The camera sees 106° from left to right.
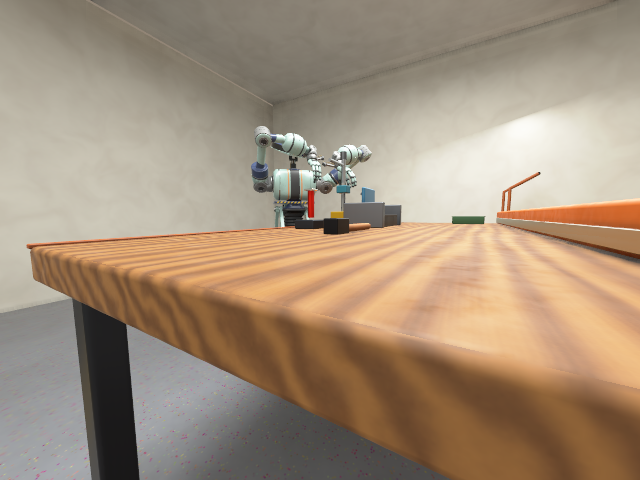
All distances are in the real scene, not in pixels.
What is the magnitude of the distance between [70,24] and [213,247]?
13.220 feet

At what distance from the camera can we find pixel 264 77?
13.920 ft

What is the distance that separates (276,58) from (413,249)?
4.409m

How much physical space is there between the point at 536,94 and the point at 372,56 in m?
2.257

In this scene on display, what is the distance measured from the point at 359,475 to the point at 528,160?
13.190ft

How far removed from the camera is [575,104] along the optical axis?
2.978m

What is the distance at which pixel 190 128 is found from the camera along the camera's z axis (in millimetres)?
3802

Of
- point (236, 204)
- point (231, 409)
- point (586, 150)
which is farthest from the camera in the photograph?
point (236, 204)

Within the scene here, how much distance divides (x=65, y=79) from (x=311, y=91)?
3515mm

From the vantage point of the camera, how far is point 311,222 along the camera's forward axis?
1.038 metres

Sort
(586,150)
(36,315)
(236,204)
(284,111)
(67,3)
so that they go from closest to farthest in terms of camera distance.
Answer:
(36,315)
(67,3)
(586,150)
(236,204)
(284,111)

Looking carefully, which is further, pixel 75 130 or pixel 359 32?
pixel 359 32

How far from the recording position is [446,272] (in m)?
0.250

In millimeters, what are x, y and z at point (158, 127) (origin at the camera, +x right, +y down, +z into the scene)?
(-2255, -1571, 3409)

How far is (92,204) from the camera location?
2844 millimetres

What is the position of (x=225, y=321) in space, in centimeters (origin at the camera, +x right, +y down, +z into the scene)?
(-7.2, 6.2, 18.7)

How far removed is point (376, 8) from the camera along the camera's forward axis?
2.836 meters

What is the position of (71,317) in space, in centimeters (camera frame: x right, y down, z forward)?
(-224.7, 70.1, 220.8)

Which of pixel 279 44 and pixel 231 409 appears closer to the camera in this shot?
pixel 231 409

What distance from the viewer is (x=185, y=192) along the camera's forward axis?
3781 millimetres

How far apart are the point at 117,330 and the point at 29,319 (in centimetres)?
274.6

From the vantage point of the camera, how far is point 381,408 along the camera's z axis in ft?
0.420

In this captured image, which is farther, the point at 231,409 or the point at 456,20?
the point at 456,20
